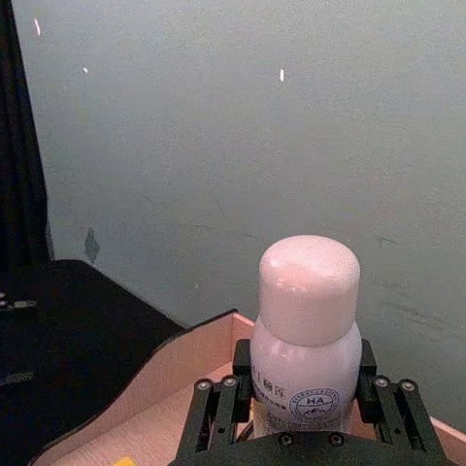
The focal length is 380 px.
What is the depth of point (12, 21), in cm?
77.6
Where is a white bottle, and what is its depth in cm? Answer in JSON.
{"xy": [305, 342], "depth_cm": 12.3}
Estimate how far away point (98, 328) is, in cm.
57.2
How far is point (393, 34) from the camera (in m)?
0.301
